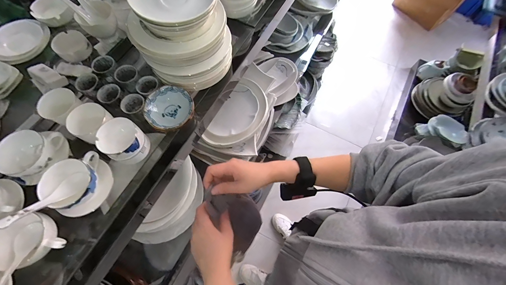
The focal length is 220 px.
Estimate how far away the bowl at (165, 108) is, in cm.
47.1
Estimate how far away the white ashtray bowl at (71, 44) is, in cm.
54.5
